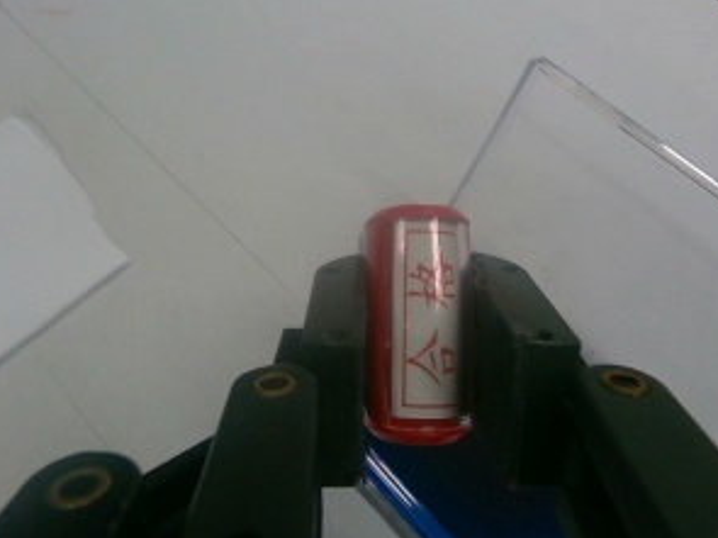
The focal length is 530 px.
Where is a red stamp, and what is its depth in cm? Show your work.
Position in the image: (417, 327)
Endpoints: (416, 205), (416, 444)
Apparent size = 444 − 205 = 239 px
Actual size ≈ 4.4 cm
Distance = focal length × actual size / apparent size = 530 × 4.4 / 239 = 9.8 cm
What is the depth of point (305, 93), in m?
0.272
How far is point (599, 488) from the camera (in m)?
0.065
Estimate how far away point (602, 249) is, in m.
0.238
